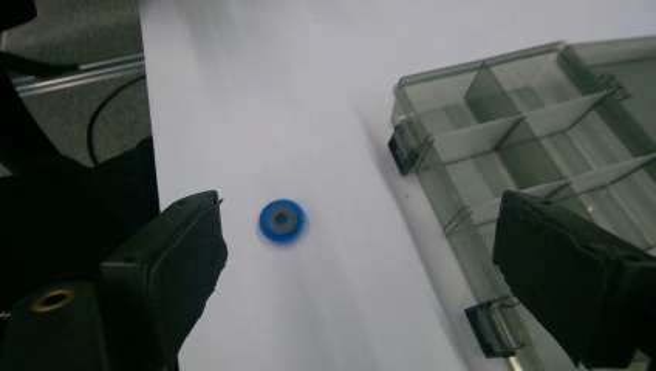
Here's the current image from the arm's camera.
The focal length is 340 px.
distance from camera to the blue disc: 0.215 metres
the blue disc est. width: 0.028 metres
